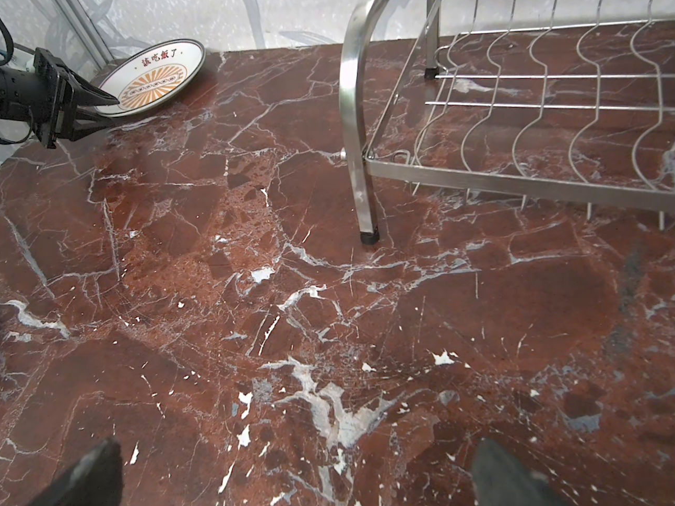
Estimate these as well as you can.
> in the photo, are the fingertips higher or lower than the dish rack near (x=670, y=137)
lower
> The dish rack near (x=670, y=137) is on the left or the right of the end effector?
right
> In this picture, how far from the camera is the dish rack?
0.285 m
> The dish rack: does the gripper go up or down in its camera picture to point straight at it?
up
